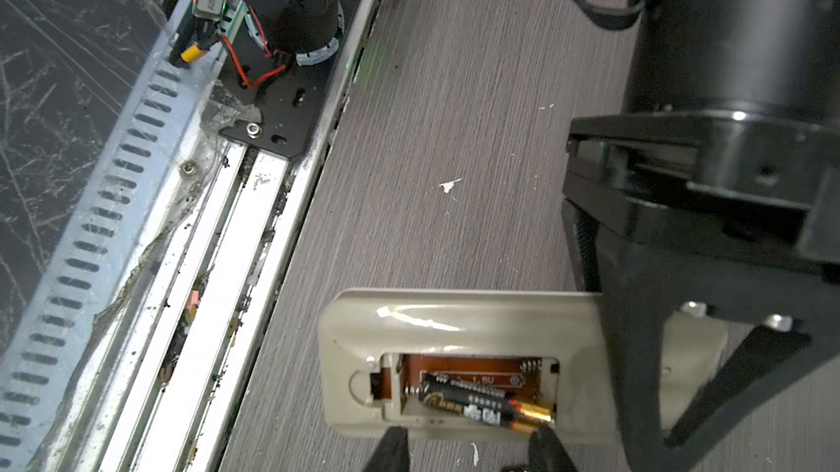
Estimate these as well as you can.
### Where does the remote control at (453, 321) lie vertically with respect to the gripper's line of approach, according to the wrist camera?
up by 0.010 m

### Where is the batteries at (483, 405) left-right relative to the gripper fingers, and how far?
right by 0.005 m

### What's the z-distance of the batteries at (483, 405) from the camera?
roughly 0.119 m

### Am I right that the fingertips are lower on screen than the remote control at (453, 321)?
yes

